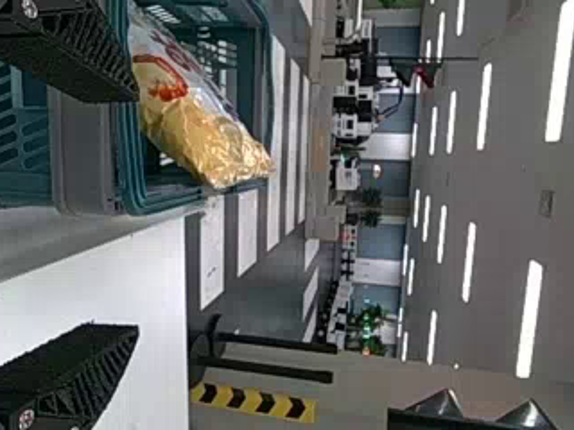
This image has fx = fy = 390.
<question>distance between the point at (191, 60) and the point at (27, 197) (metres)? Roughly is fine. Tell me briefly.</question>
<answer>0.2 m</answer>
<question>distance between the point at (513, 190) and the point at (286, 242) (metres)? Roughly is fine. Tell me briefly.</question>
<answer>2.8 m</answer>
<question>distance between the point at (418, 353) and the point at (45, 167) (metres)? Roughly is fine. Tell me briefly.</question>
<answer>10.7 m</answer>
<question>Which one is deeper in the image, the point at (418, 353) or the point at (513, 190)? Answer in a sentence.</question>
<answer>I'd go with the point at (418, 353).</answer>
